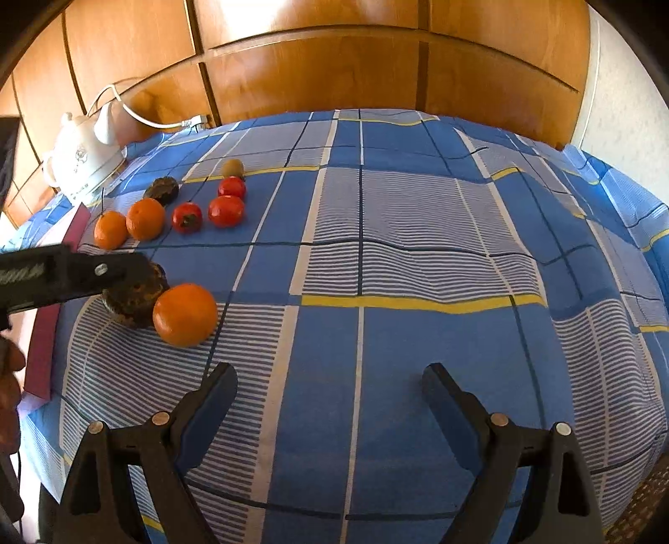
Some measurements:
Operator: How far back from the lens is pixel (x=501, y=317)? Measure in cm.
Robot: around 12.4 cm
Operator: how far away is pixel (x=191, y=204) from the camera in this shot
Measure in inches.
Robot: around 7.3 in
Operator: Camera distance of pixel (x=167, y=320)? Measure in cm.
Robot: around 11.2 cm
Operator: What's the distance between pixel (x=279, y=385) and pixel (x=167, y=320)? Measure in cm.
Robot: around 6.6 cm
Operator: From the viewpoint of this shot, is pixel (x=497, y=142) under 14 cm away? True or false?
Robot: false
